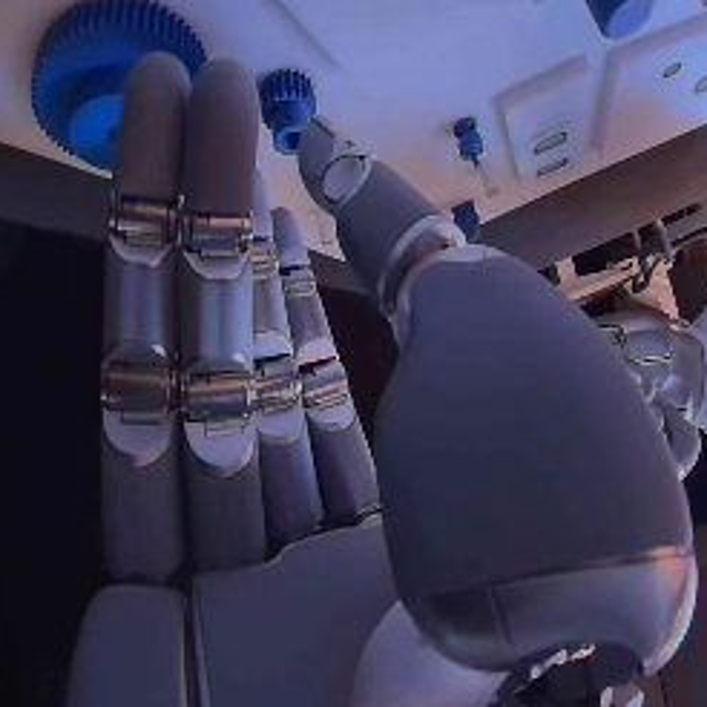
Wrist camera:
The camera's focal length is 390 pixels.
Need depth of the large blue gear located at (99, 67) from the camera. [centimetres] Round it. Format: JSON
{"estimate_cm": 8}
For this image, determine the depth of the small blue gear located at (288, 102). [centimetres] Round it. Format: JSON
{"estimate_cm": 13}
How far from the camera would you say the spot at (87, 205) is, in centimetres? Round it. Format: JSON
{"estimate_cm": 17}
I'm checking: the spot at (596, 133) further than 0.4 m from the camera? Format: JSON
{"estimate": false}
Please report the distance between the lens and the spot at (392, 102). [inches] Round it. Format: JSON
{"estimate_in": 6}
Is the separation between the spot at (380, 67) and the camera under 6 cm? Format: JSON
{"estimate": false}
